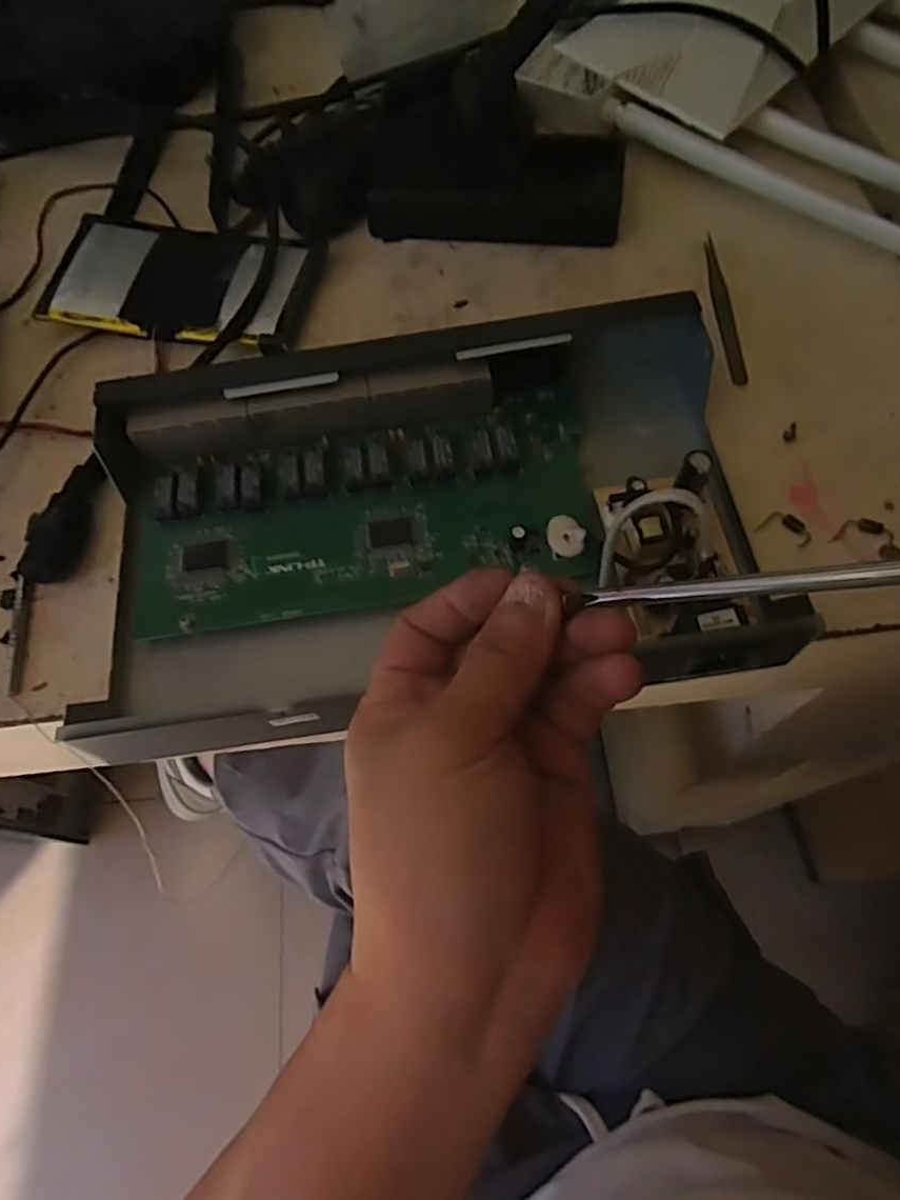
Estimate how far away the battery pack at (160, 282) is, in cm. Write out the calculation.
Edges: (56, 268), (309, 300)
Actual size across the line of sight ≈ 15.0 cm
Apparent size = √((309 - 56)² + (300 - 268)²) = 255 px
Focal length ≈ 680 px
Distance = focal length · actual size / apparent size = 680 · 15.0 / 255 = 40.0 cm
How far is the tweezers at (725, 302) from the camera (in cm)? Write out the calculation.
Edges: (705, 238), (741, 387)
Actual size across the line of sight ≈ 8.5 cm
Apparent size = √((741 - 705)² + (387 - 238)²) = 153 px
Distance = focal length · actual size / apparent size = 680 · 8.5 / 153 = 37.8 cm
